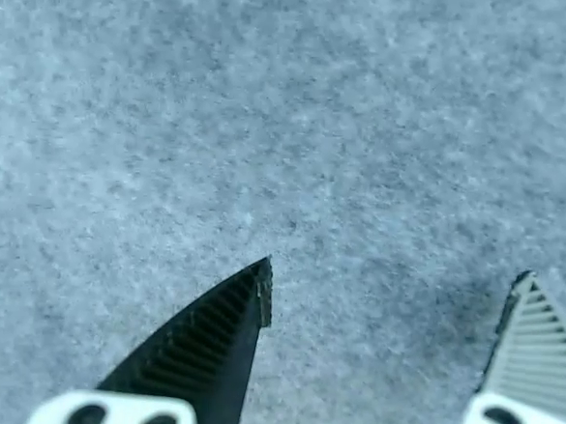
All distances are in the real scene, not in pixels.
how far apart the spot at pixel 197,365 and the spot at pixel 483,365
Best guess: 8.6 centimeters.
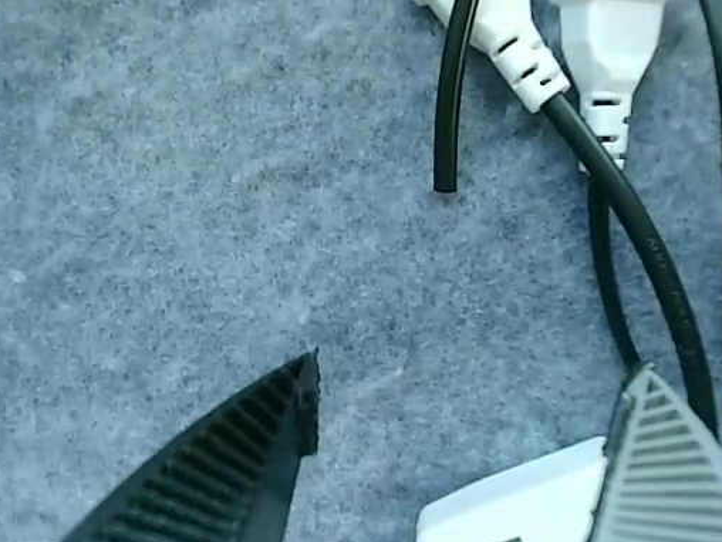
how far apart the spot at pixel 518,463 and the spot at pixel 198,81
Best guess: 11.8 centimeters.
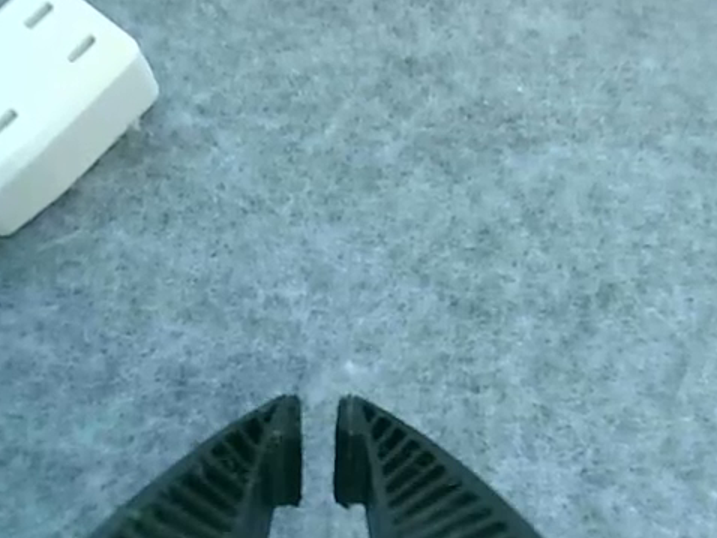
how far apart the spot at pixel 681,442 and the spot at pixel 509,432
Best guess: 3.6 centimeters.
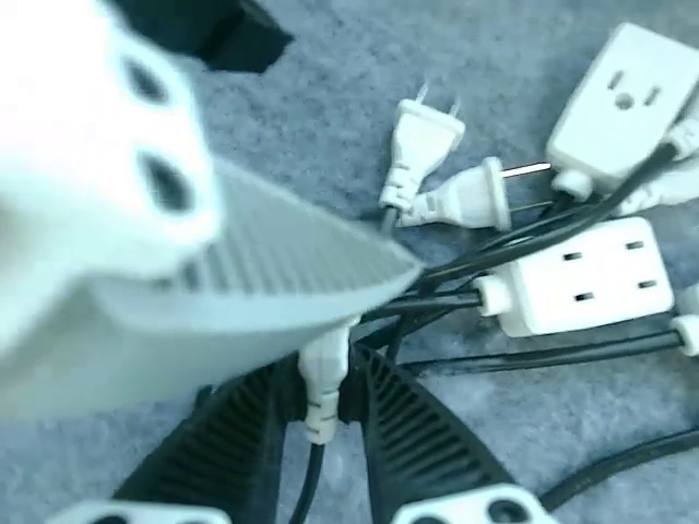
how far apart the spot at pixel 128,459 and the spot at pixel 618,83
Best guess: 19.9 centimeters.
